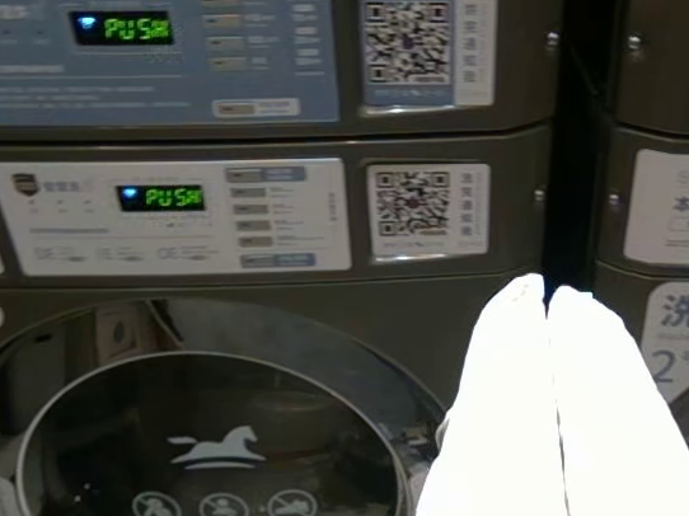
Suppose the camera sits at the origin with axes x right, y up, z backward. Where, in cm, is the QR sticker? (-3.2, 14.3, -70.3)
